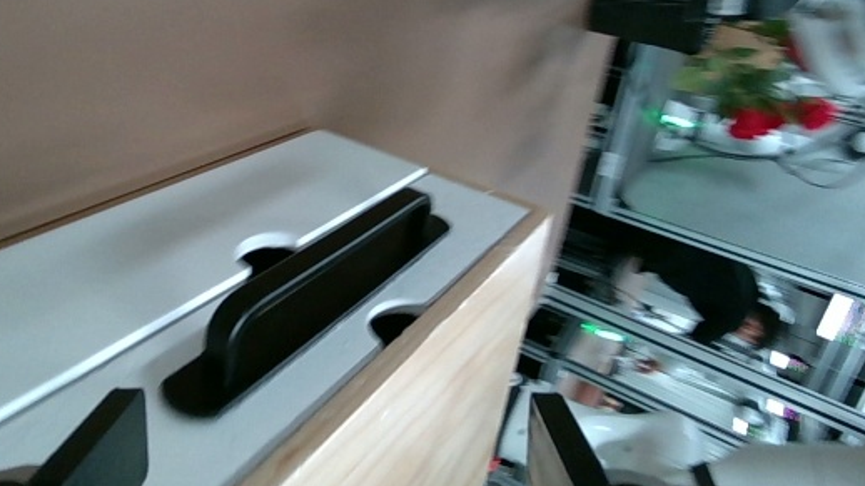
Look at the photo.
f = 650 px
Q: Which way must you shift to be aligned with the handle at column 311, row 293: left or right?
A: The answer is left.
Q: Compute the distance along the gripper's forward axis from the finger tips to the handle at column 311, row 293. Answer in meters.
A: About 0.127 meters, forward only.
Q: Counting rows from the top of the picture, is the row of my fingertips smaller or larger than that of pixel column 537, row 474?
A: The row number is smaller for the fingertips.
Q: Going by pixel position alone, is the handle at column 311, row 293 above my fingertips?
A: Yes.
